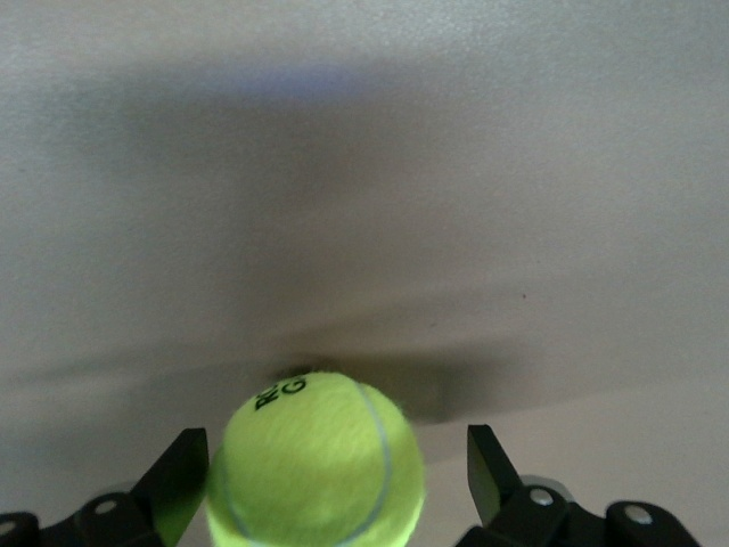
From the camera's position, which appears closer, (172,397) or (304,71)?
(304,71)

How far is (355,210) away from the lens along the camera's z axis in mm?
135

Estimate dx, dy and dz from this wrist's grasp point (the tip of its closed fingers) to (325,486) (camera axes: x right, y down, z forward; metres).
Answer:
(-0.001, -0.002, -0.044)

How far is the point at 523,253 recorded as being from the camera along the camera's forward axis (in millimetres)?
142

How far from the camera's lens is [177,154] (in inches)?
5.02

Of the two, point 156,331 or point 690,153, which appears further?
point 156,331

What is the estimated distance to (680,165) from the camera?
13.0cm

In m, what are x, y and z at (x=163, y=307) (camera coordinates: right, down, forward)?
(-0.069, 0.011, 0.149)

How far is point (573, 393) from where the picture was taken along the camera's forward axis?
16.7 cm

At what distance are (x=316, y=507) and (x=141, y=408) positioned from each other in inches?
3.48

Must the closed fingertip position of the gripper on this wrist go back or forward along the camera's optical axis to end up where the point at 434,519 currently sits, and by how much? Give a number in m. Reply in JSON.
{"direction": "forward", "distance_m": 0.033}

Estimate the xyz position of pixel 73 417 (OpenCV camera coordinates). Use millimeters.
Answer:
(-114, 55, 169)

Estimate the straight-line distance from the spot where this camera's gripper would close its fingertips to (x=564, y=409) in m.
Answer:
0.09

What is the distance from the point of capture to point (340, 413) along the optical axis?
13.1 cm

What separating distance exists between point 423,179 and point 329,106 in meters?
0.03

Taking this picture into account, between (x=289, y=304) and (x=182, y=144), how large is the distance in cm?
6.0

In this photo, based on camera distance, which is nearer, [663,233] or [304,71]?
[304,71]

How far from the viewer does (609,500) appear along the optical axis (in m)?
0.19

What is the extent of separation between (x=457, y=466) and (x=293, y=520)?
88mm

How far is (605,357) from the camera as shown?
160 millimetres

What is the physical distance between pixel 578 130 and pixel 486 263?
1.85 inches

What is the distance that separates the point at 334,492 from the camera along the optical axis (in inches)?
4.72

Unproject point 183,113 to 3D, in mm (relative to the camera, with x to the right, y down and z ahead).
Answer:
(-51, -45, 123)

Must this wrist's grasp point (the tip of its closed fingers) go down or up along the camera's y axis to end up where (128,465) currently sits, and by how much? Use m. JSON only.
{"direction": "down", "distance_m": 0.019}

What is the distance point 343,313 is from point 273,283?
26 mm

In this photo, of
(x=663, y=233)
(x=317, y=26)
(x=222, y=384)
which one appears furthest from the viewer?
(x=222, y=384)

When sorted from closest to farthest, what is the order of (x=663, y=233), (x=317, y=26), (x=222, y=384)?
(x=317, y=26) → (x=663, y=233) → (x=222, y=384)
